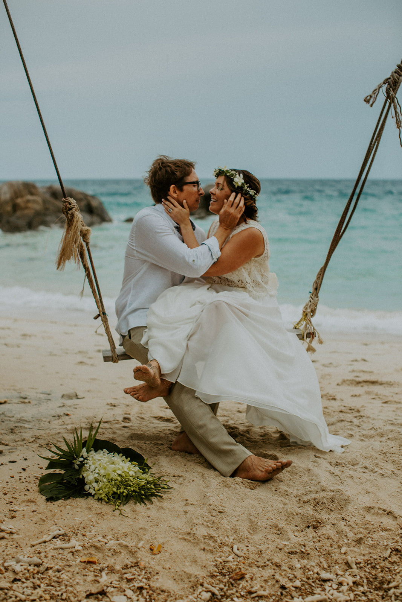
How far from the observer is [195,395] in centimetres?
254

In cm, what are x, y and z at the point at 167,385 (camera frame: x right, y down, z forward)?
(-17, 44, 255)

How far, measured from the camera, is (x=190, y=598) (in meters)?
1.61

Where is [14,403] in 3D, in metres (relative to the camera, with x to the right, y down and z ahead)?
(-1.32, 0.72, 3.47)

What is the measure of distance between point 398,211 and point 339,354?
15693mm

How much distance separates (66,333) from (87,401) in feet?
8.13

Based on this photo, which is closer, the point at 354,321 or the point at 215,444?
the point at 215,444

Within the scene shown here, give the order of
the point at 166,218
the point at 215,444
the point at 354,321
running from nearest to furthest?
the point at 215,444, the point at 166,218, the point at 354,321

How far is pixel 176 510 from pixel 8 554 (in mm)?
692

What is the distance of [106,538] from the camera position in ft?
6.20

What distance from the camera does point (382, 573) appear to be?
1746 mm

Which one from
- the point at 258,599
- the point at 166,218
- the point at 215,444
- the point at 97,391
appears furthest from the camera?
the point at 97,391

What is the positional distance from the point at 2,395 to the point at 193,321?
1846mm

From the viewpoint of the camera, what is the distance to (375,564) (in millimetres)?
1791

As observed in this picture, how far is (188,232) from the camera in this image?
281 cm

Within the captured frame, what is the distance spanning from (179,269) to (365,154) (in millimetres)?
1254

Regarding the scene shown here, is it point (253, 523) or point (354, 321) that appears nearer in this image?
point (253, 523)

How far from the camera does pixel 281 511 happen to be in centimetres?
212

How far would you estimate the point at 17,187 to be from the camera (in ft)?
54.3

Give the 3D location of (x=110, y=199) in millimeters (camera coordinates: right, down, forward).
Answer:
(-4971, -5538, 26906)

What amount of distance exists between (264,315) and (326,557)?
129cm

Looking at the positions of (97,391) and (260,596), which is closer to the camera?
(260,596)

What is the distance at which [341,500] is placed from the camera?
7.23 feet
